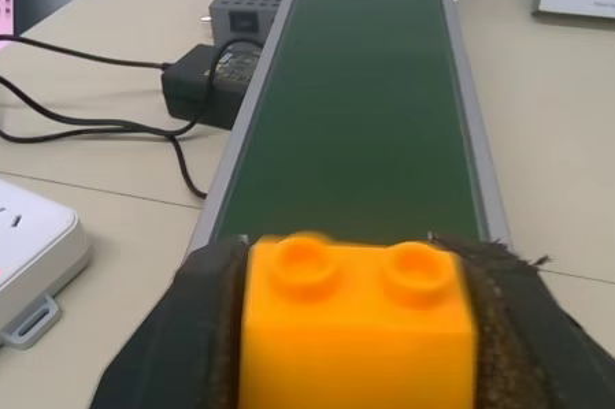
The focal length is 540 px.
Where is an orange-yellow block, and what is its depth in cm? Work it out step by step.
Position in the image: (358, 393)
Endpoints: (240, 380), (473, 391)
Apparent size = sqrt((473 - 240)^2 + (391 - 380)^2) = 233 px
Physical size ≈ 3.1 cm
Depth = focal length * physical size / apparent size = 540 * 3.1 / 233 = 7.2 cm
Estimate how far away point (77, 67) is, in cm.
44.9
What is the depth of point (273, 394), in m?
0.072
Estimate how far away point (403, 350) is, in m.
0.071
